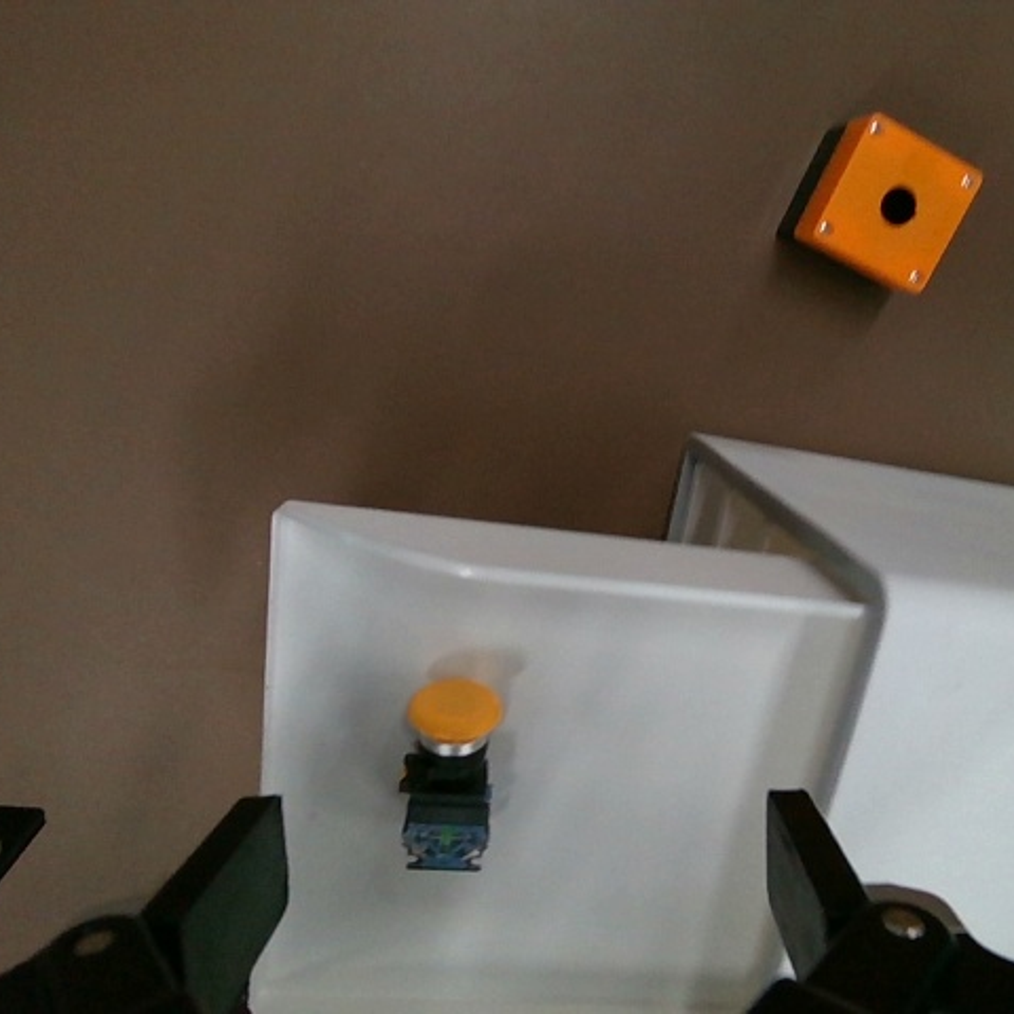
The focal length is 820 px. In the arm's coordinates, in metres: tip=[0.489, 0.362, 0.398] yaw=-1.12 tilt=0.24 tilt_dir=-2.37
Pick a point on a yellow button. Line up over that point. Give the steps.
Yellow button: at (457, 708)
Spot straight below the gripper: (518, 559)
Offset right in the image ≈ -0.026 m
Offset up in the image ≈ -0.067 m
Image right, in the arm's axes = (cos(yaw), sin(yaw)) = (cos(-1.12), sin(-1.12)) = (0.436, -0.900)
Image up, in the arm's axes = (-sin(yaw), cos(yaw)) = (0.900, 0.436)
Move = offset right * image right + offset up * image up = -0.026 * (0.436, -0.900) + (-0.067) * (0.900, 0.436) = (-0.072, -0.006) m
Goal = tip + move = (0.489, 0.362) + (-0.072, -0.006) = (0.417, 0.356) m
Distance to move = sqrt((-0.072)^2 + (-0.006)^2) = 0.072 m
Already lined up (within 0.02 m)? 0.072 >= 0.02, so no
